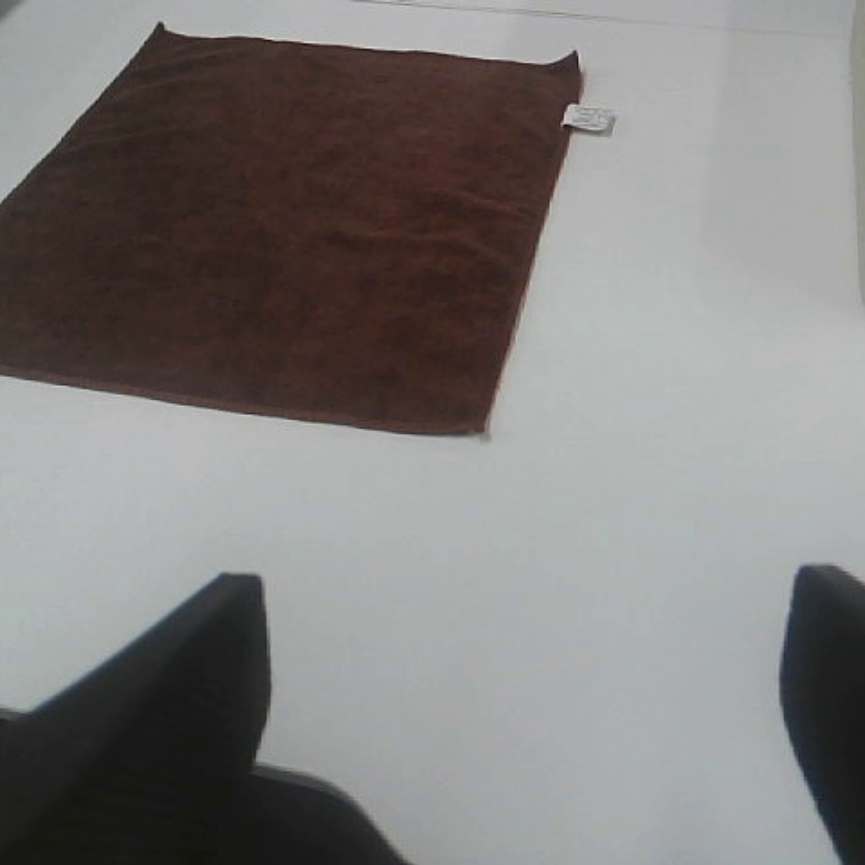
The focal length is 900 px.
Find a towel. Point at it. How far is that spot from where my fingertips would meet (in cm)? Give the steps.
Where the fingertips would meet: at (522, 635), depth: about 12.0 cm
Towel: at (269, 227), depth: about 54.8 cm
Forward = object depth - fingertip depth = 54.8 - 12.0 = 42.8 cm
Right of the fingertips: about -15.3 cm
Down from the fingertips: about -13.6 cm
Straight-line distance = sqrt(forward^2 + right^2 + down^2) = sqrt(42.8^2 + (-15.3)^2 + (-13.6)^2) = 47.4 cm
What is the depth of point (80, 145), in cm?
61.0
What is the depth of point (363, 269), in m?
0.523
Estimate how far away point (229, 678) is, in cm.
10.4
